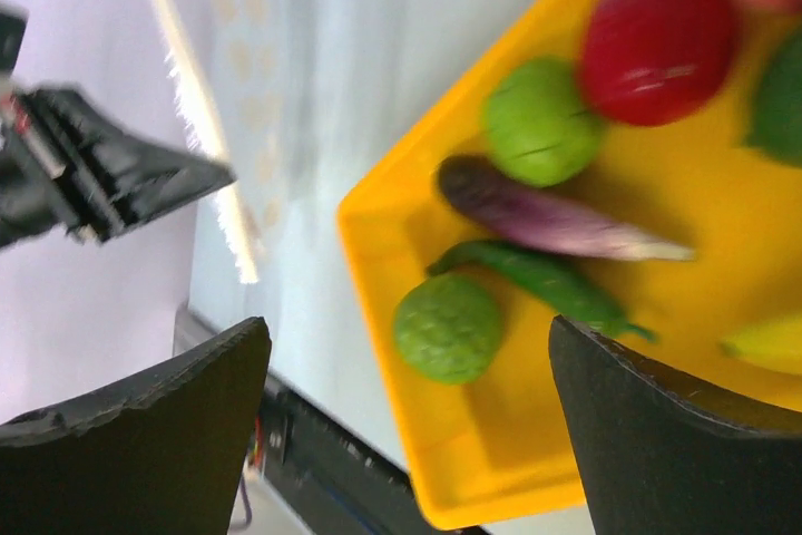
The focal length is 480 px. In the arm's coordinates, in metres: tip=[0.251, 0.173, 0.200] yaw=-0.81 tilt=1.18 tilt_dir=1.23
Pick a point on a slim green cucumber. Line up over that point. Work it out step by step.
Slim green cucumber: at (546, 275)
Going straight down, the gripper lands at: (644, 319)
Offset right in the image ≈ -0.045 m
Offset up in the image ≈ 0.025 m
Image right, in the arm's axes = (cos(yaw), sin(yaw)) = (cos(-0.81), sin(-0.81)) = (0.689, -0.724)
Image up, in the arm's axes = (-sin(yaw), cos(yaw)) = (0.724, 0.689)
Move = offset right × image right + offset up × image up = -0.045 × (0.689, -0.724) + 0.025 × (0.724, 0.689) = (-0.013, 0.050) m
Target = tip + move = (0.251, 0.173) + (-0.013, 0.050) = (0.238, 0.223) m
Distance to move = √((-0.013)² + 0.050²) = 0.052 m
Already lined up (within 0.02 m)? 0.052 ≥ 0.02, so no
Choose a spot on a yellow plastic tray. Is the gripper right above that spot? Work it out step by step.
Yellow plastic tray: at (779, 223)
Going straight down, the gripper lands at: (644, 319)
Offset right in the image ≈ 0.065 m
Offset up in the image ≈ 0.046 m
Image right, in the arm's axes = (cos(yaw), sin(yaw)) = (cos(-0.81), sin(-0.81)) = (0.689, -0.724)
Image up, in the arm's axes = (-sin(yaw), cos(yaw)) = (0.724, 0.689)
Move = offset right × image right + offset up × image up = 0.065 × (0.689, -0.724) + 0.046 × (0.724, 0.689) = (0.078, -0.015) m
Target = tip + move = (0.251, 0.173) + (0.078, -0.015) = (0.329, 0.158) m
Distance to move = √(0.078² + (-0.015)²) = 0.079 m
Lined up (within 0.02 m)? 0.079 ≥ 0.02, so no
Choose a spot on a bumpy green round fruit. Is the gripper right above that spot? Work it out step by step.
Bumpy green round fruit: at (447, 323)
Going straight down, the gripper lands at: (644, 319)
Offset right in the image ≈ -0.098 m
Offset up in the image ≈ -0.003 m
Image right, in the arm's axes = (cos(yaw), sin(yaw)) = (cos(-0.81), sin(-0.81)) = (0.689, -0.724)
Image up, in the arm's axes = (-sin(yaw), cos(yaw)) = (0.724, 0.689)
Move = offset right × image right + offset up × image up = -0.098 × (0.689, -0.724) + (-0.003) × (0.724, 0.689) = (-0.070, 0.069) m
Target = tip + move = (0.251, 0.173) + (-0.070, 0.069) = (0.181, 0.242) m
Distance to move = √((-0.070)² + 0.069²) = 0.098 m
Lined up (within 0.02 m)? 0.098 ≥ 0.02, so no
